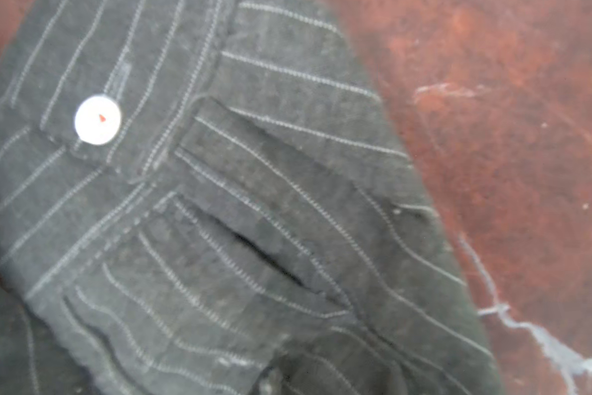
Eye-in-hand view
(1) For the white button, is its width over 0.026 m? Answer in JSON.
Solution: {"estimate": false}
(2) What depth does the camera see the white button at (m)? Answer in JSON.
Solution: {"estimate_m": 0.093}
